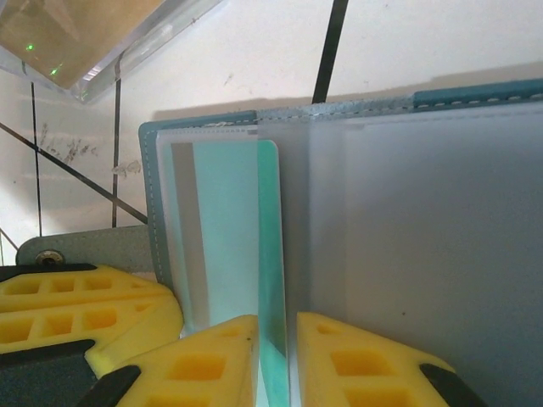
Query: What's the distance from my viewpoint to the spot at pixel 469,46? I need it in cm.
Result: 6.5
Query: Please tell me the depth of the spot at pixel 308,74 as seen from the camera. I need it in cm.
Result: 8.7
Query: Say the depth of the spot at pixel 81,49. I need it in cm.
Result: 12.7
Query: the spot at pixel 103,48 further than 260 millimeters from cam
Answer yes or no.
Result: no
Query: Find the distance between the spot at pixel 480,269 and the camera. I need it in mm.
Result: 64
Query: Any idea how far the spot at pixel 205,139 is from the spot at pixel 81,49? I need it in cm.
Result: 6.9
